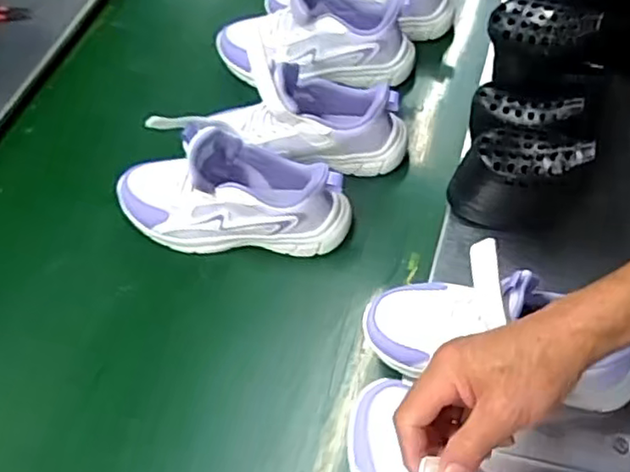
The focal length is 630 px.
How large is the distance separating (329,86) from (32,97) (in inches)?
16.42

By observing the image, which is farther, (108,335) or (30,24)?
(30,24)

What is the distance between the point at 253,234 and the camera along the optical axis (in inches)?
28.21

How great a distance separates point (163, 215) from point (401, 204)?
10.33 inches

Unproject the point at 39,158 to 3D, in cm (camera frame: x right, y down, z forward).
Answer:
(-33.0, -9.9, 87.0)

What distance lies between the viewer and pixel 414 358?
57.8cm

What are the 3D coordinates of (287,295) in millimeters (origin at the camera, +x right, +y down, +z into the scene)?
(-25, 64, 714)

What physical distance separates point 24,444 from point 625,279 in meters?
0.572

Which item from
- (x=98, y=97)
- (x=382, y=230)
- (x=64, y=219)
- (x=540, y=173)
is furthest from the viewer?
(x=98, y=97)

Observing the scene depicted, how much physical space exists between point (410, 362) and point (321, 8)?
478mm

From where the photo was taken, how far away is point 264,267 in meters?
0.734

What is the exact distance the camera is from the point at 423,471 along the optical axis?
39.7 centimetres

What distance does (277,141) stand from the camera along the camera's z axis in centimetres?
73.6

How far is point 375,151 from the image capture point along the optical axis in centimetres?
74.1

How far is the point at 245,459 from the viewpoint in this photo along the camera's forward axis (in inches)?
25.57

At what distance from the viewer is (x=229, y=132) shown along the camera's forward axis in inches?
26.64

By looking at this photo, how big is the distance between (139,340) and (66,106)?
0.373m

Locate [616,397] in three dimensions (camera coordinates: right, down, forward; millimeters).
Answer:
(277, 151, 548)

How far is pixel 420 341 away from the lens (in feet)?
1.884

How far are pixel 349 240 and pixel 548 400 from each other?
380 mm

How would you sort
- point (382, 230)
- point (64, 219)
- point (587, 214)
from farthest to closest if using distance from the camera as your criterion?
point (64, 219) > point (382, 230) > point (587, 214)

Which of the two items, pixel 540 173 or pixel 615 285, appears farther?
pixel 540 173

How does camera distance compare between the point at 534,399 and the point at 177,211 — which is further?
the point at 177,211
